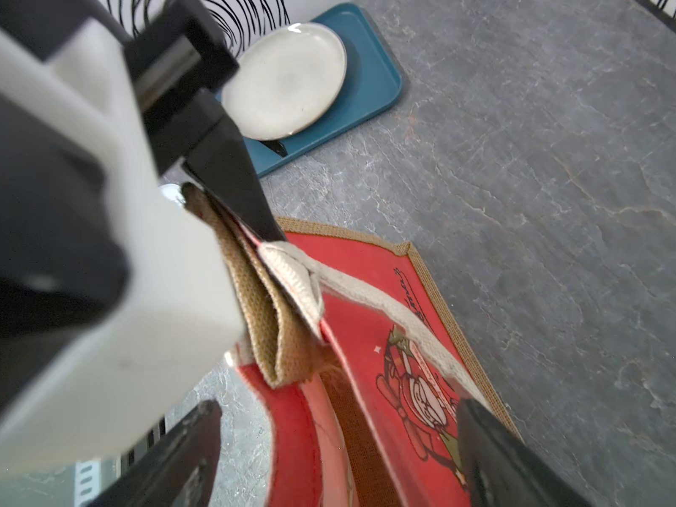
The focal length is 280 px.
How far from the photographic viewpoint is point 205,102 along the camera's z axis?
0.286ft

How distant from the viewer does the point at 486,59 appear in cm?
37.0

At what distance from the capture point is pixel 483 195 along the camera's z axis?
1.048 ft

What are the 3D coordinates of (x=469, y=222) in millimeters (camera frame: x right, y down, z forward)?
(147, -32, 315)

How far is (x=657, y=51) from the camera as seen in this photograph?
31.3 cm

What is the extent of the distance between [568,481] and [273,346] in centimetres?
28.5

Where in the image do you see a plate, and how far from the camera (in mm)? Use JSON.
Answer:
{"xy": [288, 88], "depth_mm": 437}

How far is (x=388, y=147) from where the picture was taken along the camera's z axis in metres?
0.373

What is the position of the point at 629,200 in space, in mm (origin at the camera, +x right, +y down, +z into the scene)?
(289, -49, 279)

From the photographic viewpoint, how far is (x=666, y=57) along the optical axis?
1.011 feet

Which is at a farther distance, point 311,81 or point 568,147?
point 311,81

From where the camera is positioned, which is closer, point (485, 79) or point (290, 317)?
point (290, 317)

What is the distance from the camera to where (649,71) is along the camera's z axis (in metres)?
0.309

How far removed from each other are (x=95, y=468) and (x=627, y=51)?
783 millimetres

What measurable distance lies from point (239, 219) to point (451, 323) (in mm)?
247

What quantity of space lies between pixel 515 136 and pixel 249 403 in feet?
1.386

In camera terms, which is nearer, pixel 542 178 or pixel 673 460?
pixel 673 460

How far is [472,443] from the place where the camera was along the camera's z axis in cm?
8.5
